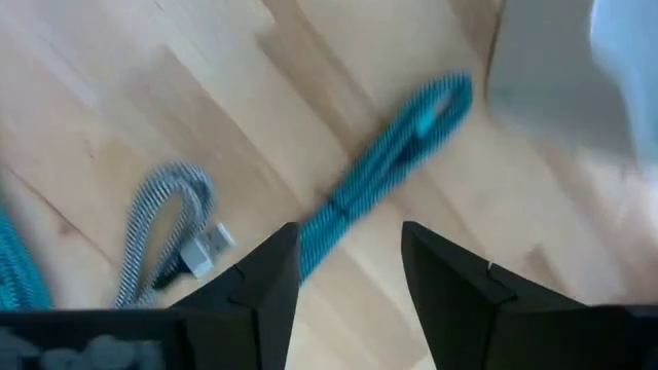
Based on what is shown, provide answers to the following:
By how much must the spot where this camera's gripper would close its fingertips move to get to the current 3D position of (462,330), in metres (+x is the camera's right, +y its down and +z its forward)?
(0.018, 0.013, -0.038)

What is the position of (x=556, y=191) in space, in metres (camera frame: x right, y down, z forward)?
(0.134, 0.004, 0.194)

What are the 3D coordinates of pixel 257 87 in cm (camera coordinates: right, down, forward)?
(-3.2, -4.4, 15.4)

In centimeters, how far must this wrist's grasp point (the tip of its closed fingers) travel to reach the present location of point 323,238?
6.8

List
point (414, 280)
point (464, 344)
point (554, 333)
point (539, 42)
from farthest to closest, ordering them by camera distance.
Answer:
1. point (539, 42)
2. point (414, 280)
3. point (464, 344)
4. point (554, 333)

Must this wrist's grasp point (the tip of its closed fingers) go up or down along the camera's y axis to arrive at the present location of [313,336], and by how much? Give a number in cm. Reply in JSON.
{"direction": "down", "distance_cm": 7.1}

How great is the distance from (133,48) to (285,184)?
8.9cm

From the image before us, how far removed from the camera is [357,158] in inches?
6.69

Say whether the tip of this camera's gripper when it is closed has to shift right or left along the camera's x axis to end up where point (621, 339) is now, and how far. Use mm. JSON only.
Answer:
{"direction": "right", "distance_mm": 22}

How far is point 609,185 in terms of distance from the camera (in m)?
0.197

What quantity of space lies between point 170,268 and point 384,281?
11.5cm

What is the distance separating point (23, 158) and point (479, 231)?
23.1cm

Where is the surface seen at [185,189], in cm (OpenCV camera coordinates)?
(-6.8, 0.3, 16.0)

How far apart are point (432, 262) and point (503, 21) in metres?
0.135

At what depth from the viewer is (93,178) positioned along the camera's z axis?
0.153 meters

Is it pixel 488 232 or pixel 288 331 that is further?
pixel 488 232

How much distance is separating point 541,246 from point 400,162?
4.31 inches

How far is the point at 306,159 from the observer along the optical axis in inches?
6.55

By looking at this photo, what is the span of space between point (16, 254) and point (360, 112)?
0.170m

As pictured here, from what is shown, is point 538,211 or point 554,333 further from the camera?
point 538,211

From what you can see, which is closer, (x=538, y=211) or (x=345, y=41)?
(x=345, y=41)

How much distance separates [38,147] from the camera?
14.6 centimetres

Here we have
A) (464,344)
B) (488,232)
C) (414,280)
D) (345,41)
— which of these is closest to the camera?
(464,344)

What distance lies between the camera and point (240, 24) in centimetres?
14.5

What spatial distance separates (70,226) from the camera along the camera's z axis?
0.517ft

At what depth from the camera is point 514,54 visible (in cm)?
14.6

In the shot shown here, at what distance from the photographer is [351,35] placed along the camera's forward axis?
15.3cm
